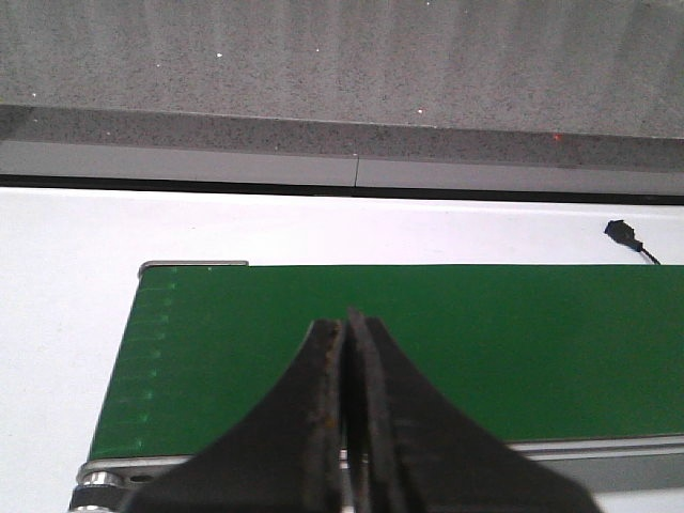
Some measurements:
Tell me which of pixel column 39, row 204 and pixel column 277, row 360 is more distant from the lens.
pixel column 39, row 204
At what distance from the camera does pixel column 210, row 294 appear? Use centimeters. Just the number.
37.8
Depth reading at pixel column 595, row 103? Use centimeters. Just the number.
61.9
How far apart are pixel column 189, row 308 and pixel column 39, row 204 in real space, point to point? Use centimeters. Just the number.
28.3
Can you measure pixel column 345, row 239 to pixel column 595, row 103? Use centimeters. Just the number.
34.3
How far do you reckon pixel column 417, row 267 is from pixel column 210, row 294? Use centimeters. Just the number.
16.0
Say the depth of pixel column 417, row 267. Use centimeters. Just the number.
41.6
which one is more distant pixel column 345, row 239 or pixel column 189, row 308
pixel column 345, row 239
